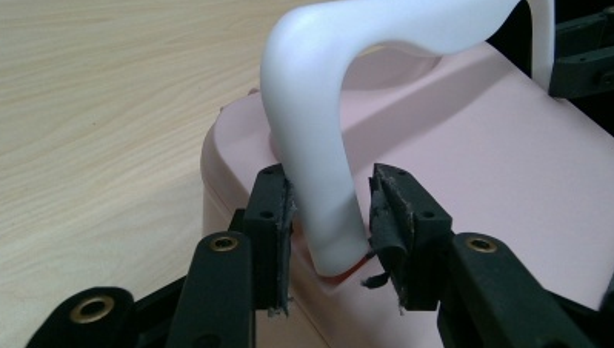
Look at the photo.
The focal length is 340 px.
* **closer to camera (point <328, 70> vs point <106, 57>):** point <328, 70>
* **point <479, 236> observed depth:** 7.2 centimeters
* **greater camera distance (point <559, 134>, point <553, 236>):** point <559, 134>
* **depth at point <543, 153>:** 17.3 centimeters
